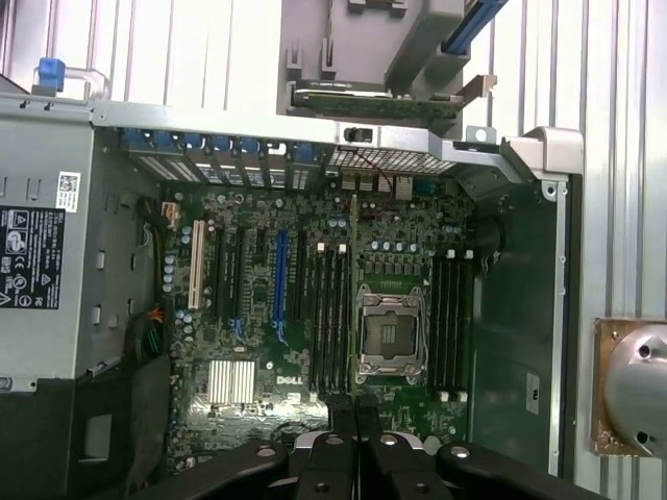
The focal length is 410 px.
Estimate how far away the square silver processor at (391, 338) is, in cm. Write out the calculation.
Physical size ~ 8.2 cm
Edge pixels: (391, 295), (391, 375)
Apparent size = 375 - 295 = 80 px
Depth = focal length * physical size / apparent size = 410 * 8.2 / 80 = 42.0 cm
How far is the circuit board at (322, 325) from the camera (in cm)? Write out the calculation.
Physical size ~ 29.6 cm
Edge pixels: (175, 328), (464, 323)
Apparent size = sqrt((464 - 175)**2 + (328 - 323)**2) = 289 px
Depth = focal length * physical size / apparent size = 410 * 29.6 / 289 = 42.0 cm
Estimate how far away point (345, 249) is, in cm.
40.7
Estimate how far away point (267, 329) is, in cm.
41.1
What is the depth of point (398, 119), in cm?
42.5
